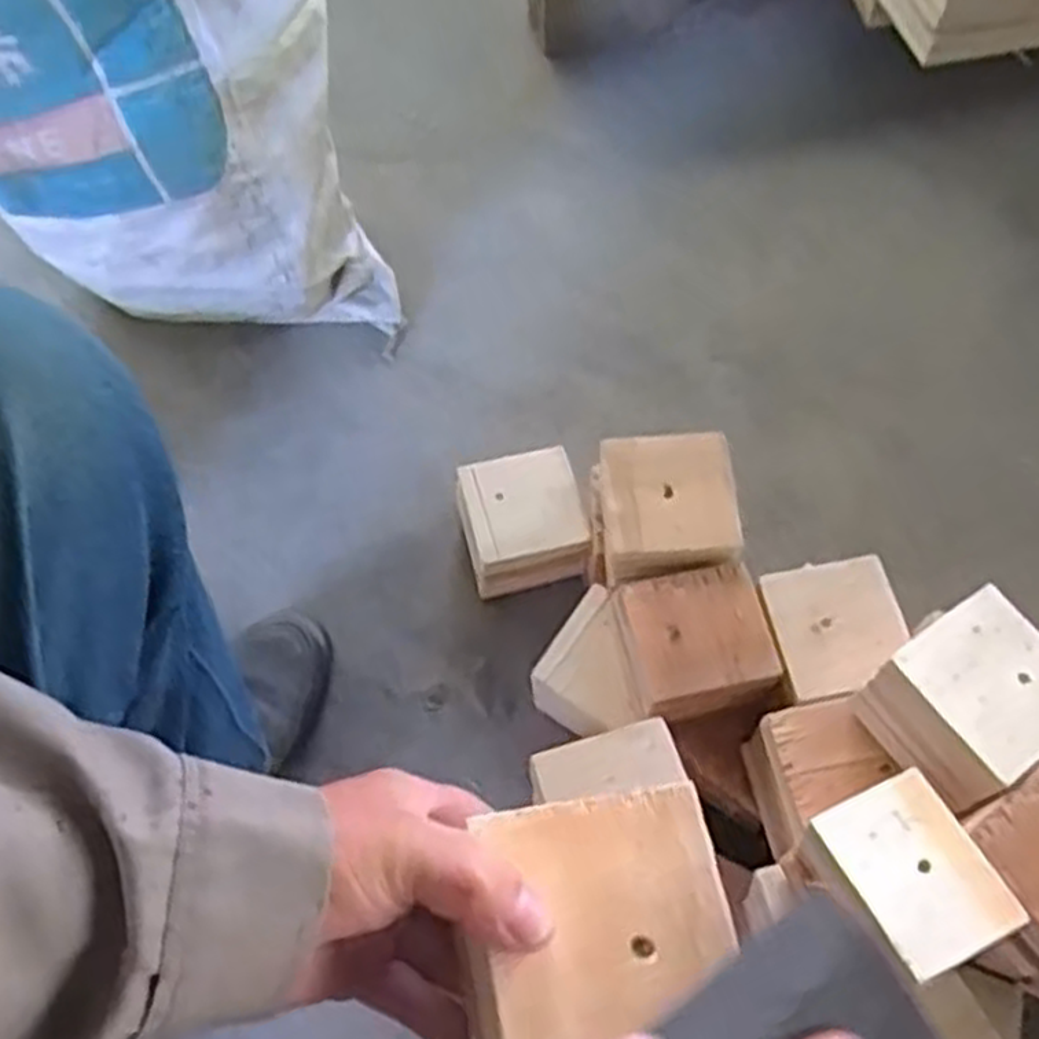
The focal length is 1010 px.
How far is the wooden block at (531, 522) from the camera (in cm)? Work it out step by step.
Opposite edges: (509, 455), (540, 586)
Real size: about 11.3 cm
Apparent size = sqrt((540 - 509)^2 + (586 - 455)^2) = 135 px
Depth = focal length * real size / apparent size = 1010 * 11.3 / 135 = 84.5 cm
